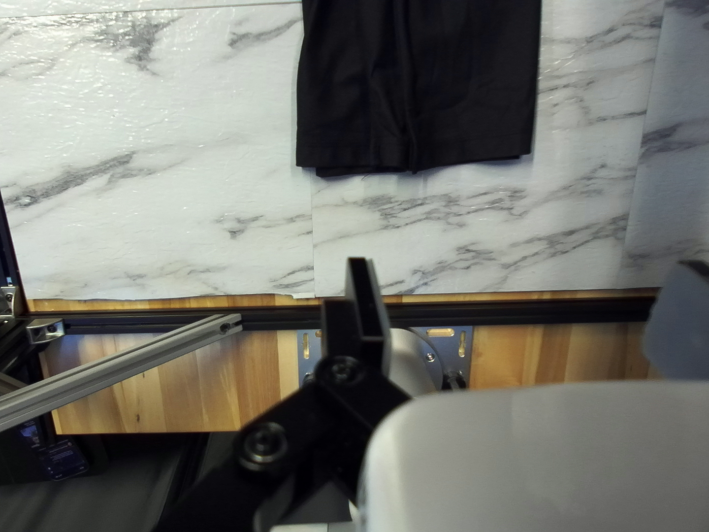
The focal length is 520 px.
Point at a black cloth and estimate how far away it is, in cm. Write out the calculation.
Pixel: (415, 91)
Endpoints: (297, 88), (535, 88)
Span in the image = 535 - 297 = 238 px
Real span ≈ 20.9 cm
Depth = focal length * real span / span in the image = 520 * 20.9 / 238 = 45.7 cm
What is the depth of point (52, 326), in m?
0.541
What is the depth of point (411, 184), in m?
0.499
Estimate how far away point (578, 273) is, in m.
0.524
